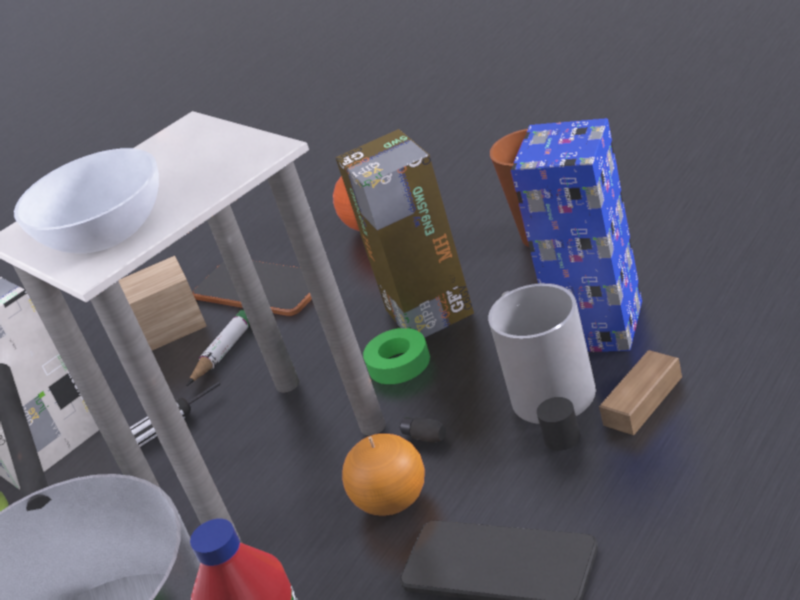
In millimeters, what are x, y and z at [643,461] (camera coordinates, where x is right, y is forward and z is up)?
(198, 1020, -131)

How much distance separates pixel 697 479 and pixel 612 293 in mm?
192

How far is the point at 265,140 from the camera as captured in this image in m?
1.00

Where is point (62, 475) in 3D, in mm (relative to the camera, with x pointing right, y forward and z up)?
(-325, 1207, -169)

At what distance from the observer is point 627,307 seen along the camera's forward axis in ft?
3.71

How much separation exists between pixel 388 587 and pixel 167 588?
0.600 ft

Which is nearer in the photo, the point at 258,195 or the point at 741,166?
the point at 741,166

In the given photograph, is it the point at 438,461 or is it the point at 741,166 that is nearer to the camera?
the point at 438,461

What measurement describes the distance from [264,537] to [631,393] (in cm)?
33.3

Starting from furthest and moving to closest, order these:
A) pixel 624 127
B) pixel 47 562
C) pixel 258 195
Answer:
pixel 258 195, pixel 624 127, pixel 47 562

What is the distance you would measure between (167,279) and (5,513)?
391 mm

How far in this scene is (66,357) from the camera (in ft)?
3.43

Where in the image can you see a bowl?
(90, 198)

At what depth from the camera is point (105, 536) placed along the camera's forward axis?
1.04m

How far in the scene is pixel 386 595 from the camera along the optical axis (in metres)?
0.97

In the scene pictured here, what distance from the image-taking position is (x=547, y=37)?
5.656 feet

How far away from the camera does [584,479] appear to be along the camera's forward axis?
102.0cm

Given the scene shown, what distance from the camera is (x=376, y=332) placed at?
4.146 feet
